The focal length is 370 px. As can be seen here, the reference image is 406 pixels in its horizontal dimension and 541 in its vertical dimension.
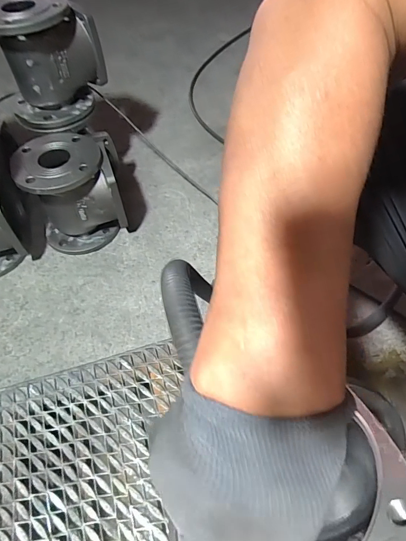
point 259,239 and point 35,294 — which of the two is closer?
point 259,239

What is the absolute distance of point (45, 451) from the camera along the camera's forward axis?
16.74 inches

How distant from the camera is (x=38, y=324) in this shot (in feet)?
2.425

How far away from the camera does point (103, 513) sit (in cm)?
38.5

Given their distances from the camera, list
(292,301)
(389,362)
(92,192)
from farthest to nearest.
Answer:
1. (92,192)
2. (389,362)
3. (292,301)

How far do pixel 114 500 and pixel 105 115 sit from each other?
898 millimetres

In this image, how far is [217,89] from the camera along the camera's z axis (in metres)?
1.070

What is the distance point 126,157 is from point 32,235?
33.7 centimetres

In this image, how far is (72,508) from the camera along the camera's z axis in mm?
390

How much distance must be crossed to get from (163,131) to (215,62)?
0.302 meters

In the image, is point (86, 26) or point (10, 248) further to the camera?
point (10, 248)

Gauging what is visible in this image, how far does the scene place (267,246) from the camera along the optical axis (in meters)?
0.164

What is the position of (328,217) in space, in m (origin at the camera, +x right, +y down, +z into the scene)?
(0.057, -0.024, 0.166)

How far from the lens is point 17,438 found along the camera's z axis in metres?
0.434

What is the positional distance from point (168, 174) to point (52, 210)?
1.040 ft

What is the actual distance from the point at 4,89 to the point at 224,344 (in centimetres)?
134.9

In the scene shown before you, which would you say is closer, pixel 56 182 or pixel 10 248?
pixel 56 182

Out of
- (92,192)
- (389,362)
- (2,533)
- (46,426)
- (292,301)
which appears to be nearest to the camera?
(292,301)

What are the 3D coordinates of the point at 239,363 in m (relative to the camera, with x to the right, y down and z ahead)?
(0.015, 0.039, 0.151)

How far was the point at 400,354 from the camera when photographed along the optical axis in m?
0.676

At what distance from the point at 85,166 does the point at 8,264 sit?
28.7cm

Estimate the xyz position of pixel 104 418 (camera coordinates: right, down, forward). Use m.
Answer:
(-0.119, 0.180, 0.446)

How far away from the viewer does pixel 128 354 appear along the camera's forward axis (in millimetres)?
489
